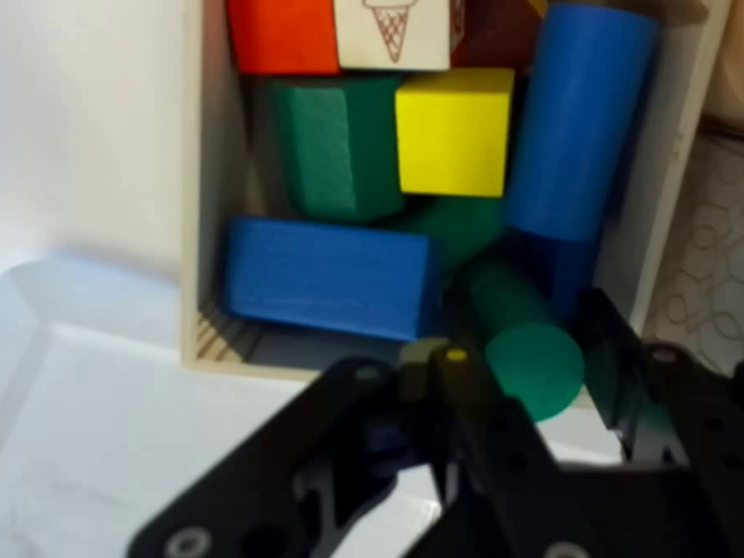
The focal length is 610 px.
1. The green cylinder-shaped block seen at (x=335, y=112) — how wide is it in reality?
roughly 3.2 cm
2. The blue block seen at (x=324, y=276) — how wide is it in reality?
roughly 2.7 cm
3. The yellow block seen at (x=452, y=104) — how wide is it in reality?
roughly 2.9 cm
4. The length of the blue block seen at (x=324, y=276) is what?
roughly 5.7 cm
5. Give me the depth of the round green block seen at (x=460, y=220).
roughly 17.9 cm
